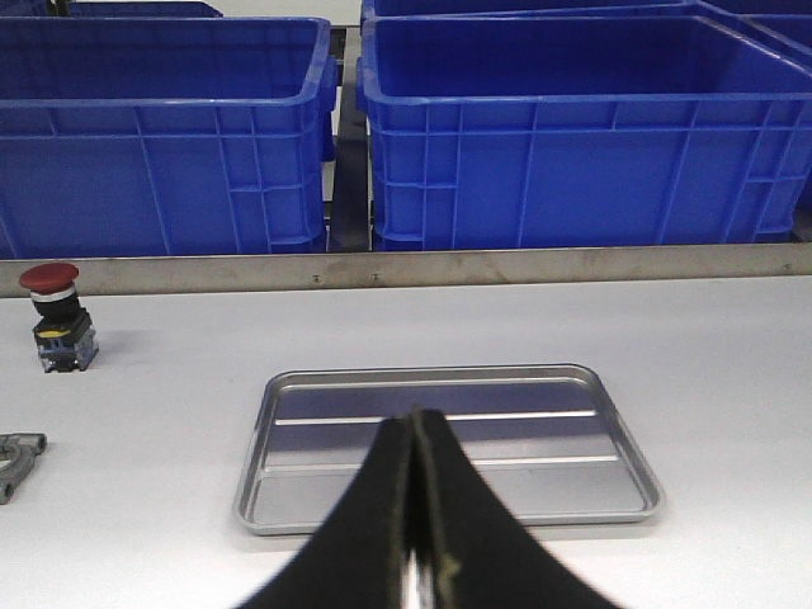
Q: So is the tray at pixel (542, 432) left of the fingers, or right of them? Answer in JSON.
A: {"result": "right"}
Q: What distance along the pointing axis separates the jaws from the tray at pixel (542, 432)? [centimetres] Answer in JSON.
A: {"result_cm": 25.3}
